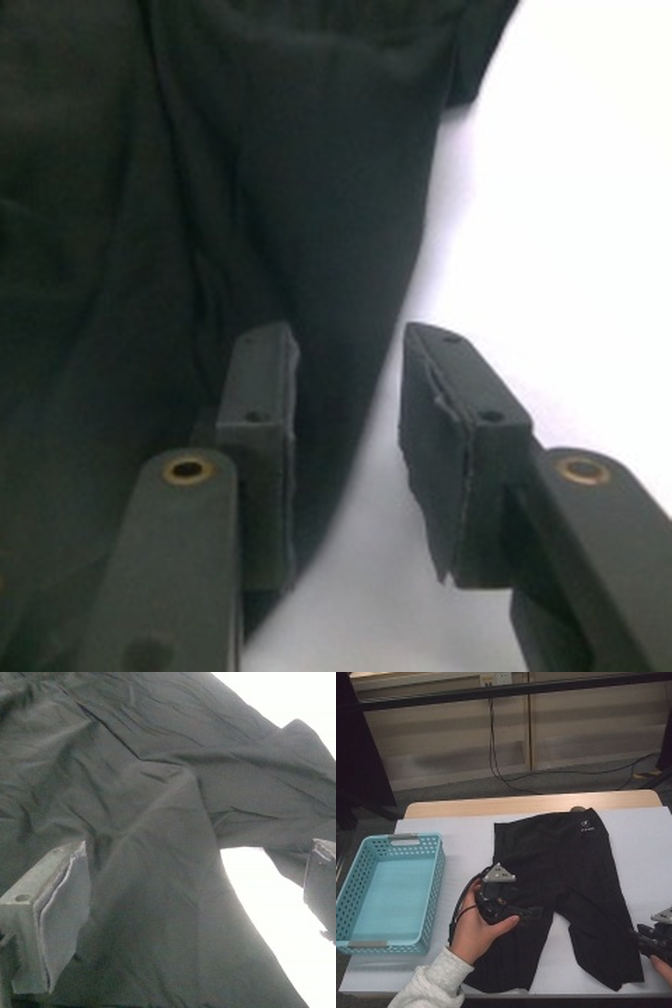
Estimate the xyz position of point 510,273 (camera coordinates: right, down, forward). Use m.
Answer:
(0.042, -0.015, 0.151)

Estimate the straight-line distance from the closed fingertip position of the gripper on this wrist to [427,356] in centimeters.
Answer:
2.7

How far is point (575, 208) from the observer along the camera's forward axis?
6.26 inches

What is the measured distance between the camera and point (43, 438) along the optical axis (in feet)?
0.394

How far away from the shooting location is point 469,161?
166mm

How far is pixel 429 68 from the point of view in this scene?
16.3 cm

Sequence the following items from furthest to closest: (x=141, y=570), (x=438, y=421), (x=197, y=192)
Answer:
(x=197, y=192), (x=438, y=421), (x=141, y=570)

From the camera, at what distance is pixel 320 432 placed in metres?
0.114

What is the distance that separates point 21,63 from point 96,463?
12.2cm

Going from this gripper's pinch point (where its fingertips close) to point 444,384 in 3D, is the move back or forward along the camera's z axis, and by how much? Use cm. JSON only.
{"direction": "back", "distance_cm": 3.2}

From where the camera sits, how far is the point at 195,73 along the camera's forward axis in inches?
6.36

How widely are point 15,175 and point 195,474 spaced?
12.3 centimetres

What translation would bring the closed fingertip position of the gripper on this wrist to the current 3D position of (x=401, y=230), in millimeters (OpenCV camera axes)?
(13, -29, 21)

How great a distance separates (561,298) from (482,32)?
0.281 feet

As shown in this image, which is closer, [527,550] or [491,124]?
[527,550]

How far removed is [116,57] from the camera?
0.167 metres

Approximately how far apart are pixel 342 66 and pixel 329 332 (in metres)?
0.075

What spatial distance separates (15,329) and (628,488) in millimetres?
125

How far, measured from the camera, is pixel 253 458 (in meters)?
0.072

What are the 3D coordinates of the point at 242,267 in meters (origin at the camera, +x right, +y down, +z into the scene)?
(-0.021, -0.015, 0.137)

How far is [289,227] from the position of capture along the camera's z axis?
0.446ft

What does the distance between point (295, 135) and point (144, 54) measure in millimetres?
57

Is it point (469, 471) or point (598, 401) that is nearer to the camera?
point (469, 471)

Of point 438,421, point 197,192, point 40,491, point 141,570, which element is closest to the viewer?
point 141,570

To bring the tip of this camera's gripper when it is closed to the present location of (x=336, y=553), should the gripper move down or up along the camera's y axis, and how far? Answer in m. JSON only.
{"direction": "down", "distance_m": 0.033}

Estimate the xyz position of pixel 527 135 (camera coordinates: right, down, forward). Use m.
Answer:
(0.052, -0.055, 0.169)

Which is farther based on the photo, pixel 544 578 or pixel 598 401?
pixel 598 401
